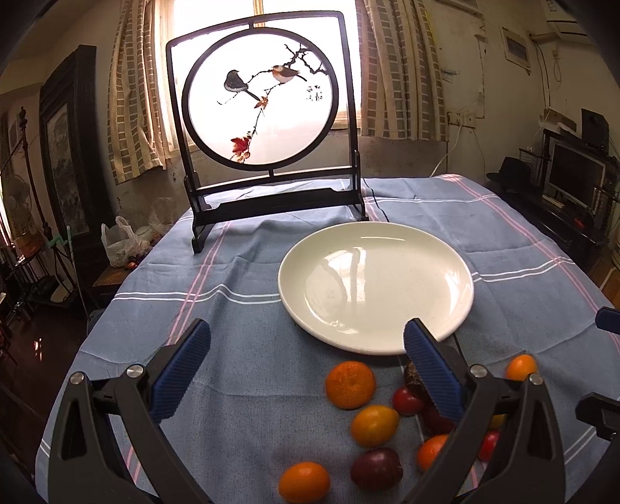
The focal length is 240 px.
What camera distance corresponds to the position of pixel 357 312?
10.63 inches

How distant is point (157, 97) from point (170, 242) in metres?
0.957

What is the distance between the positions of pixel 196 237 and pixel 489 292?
523 millimetres

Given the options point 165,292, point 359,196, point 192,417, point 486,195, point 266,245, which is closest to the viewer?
point 192,417

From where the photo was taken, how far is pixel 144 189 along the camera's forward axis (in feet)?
3.691

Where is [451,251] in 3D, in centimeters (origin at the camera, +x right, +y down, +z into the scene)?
(21.1, -0.5, 30.2)

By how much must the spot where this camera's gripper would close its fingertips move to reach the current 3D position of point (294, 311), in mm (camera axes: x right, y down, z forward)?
(-13, 25, 114)

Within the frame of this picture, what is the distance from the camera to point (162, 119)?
0.898 m

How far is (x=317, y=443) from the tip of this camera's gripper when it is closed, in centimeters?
12.4

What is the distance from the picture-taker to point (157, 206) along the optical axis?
112.8cm

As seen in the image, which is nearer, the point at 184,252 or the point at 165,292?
the point at 165,292

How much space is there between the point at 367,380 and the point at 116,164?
1.226 metres

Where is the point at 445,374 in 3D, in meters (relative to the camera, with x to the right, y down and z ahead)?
(0.050, 0.043, 0.067)

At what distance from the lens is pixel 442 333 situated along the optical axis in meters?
0.196

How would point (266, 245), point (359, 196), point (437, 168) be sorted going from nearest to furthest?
1. point (266, 245)
2. point (359, 196)
3. point (437, 168)

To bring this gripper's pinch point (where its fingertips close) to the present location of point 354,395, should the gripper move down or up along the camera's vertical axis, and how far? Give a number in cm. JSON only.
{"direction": "down", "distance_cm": 8.0}

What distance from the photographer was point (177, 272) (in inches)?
14.80

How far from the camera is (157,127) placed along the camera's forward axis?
0.885 meters

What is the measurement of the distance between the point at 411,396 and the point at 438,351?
11.6 cm

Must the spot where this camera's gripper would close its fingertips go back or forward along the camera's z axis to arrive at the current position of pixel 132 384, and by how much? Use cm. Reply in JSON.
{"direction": "back", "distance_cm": 7.8}

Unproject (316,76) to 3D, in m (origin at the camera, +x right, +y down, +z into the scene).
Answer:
(0.019, -0.337, 0.359)

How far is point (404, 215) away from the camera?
0.481m

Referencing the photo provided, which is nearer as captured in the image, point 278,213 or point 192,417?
point 192,417

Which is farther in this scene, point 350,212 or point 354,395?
point 350,212

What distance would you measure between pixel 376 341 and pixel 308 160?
103.2 cm

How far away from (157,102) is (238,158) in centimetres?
93.9

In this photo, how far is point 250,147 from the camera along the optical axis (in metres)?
0.416
